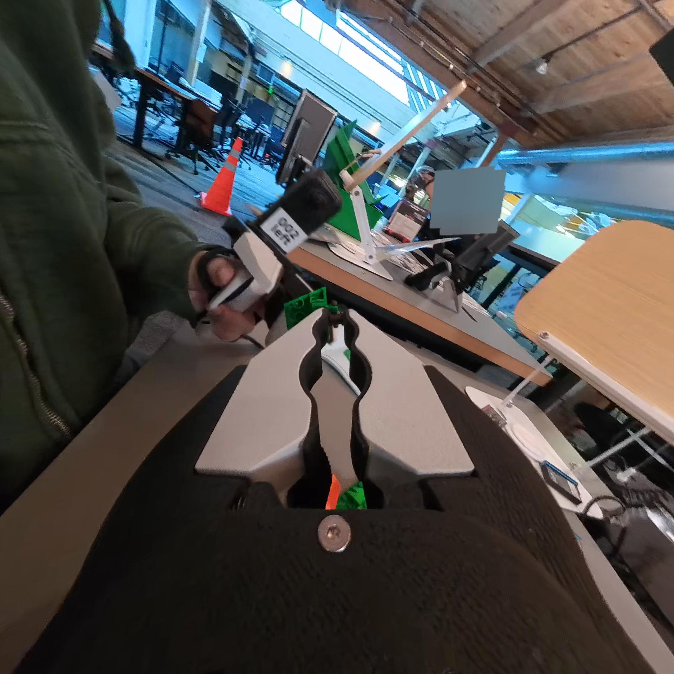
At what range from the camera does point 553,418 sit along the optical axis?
217.1 centimetres

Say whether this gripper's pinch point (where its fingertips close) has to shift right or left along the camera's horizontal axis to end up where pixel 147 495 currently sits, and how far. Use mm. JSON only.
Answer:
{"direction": "left", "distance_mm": 40}

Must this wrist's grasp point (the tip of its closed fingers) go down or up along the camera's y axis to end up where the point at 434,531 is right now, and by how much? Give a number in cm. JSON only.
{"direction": "down", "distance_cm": 4.8}

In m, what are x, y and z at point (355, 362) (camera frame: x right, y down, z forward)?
(0.007, 0.009, 0.105)

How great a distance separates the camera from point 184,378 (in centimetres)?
26.6

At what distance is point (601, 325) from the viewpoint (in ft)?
1.404

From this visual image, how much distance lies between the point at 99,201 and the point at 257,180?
5474mm

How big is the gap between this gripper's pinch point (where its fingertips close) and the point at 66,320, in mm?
163

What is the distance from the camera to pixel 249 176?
4.824 metres

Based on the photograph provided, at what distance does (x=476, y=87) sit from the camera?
191.57 inches

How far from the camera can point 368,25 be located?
14.705 ft

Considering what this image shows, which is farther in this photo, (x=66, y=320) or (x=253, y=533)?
(x=66, y=320)

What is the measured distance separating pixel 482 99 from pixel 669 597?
677.7 centimetres

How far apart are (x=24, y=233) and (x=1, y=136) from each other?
0.127 ft

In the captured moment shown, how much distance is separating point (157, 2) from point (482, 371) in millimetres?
6898

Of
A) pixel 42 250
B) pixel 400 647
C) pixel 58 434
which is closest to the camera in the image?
pixel 400 647

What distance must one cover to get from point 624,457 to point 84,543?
8.313ft

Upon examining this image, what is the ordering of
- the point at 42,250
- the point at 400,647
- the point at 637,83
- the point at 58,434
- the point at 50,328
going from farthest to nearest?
1. the point at 637,83
2. the point at 58,434
3. the point at 50,328
4. the point at 42,250
5. the point at 400,647

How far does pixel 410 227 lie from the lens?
1511 mm

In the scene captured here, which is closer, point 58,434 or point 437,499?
point 437,499

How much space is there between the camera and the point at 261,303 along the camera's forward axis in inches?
10.16

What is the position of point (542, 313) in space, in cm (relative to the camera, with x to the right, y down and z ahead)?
(34.8, -3.9, 47.7)

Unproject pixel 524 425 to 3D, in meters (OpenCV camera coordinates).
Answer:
(0.362, 0.170, 0.545)

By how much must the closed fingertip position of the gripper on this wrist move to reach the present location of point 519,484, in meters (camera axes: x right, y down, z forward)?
(0.040, 0.046, -0.092)

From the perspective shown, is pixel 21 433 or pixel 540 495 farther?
pixel 21 433

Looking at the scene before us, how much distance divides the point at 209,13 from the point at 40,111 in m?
7.399

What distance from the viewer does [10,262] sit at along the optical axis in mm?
132
